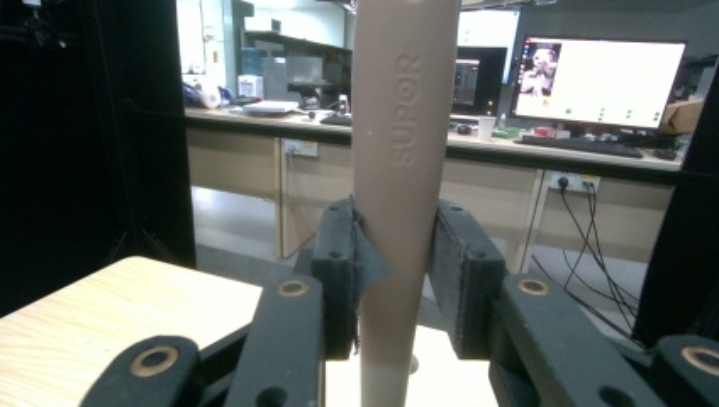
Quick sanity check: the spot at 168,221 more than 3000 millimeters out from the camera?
no
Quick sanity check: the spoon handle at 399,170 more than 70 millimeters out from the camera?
yes
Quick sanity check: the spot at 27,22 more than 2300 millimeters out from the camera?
no
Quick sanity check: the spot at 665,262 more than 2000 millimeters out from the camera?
no
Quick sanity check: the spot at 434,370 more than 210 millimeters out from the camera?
yes
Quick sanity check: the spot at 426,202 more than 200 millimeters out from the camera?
no
